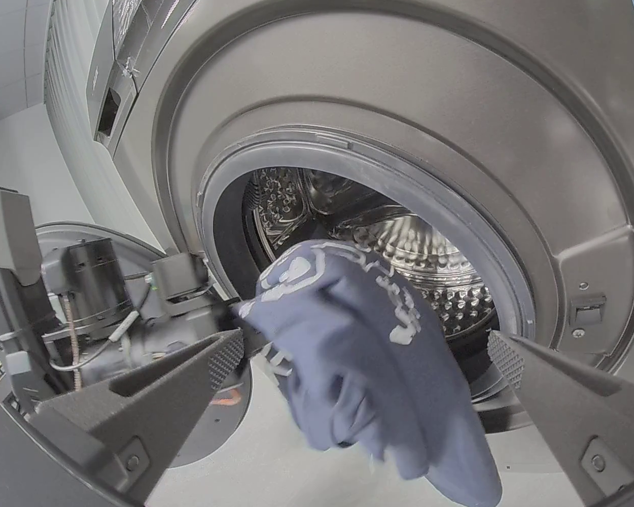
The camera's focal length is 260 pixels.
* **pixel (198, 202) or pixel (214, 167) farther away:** Pixel (198, 202)
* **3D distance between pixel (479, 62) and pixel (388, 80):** 4 cm
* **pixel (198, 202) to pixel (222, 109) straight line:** 10 cm
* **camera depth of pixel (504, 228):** 11 cm
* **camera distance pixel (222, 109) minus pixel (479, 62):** 9 cm
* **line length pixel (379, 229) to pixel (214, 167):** 40 cm
